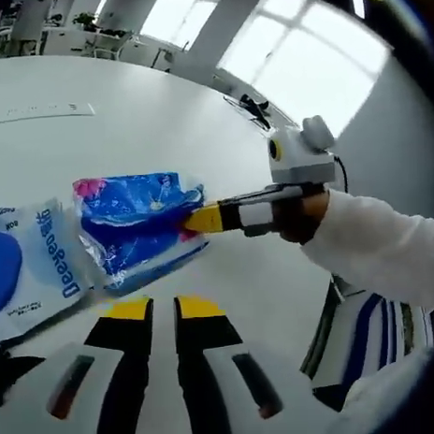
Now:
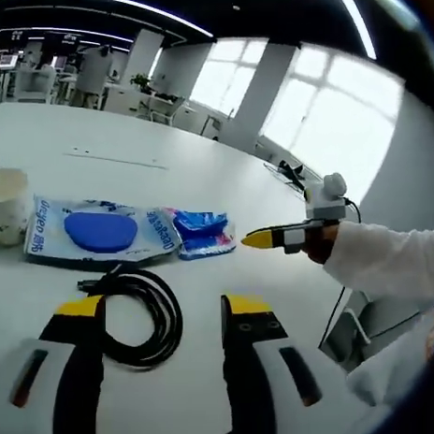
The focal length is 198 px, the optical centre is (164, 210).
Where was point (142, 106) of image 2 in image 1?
[88, 45]
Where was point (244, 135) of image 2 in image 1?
[200, 67]
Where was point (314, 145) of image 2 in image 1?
[280, 82]
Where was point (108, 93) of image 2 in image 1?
[46, 37]
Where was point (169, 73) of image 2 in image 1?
[118, 10]
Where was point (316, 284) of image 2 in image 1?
[303, 266]
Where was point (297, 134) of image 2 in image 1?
[261, 69]
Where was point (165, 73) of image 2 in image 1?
[113, 11]
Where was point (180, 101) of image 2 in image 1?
[128, 35]
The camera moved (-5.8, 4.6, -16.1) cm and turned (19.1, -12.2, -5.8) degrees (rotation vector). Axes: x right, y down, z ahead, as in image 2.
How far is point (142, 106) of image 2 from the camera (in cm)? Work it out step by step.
Match in image 1: (88, 45)
Lens distortion: too large to triangulate
Depth by eye ≈ 307.1 cm
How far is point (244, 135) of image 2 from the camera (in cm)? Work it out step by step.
Match in image 1: (200, 67)
Lens distortion: too large to triangulate
Depth by eye ≈ 145.5 cm
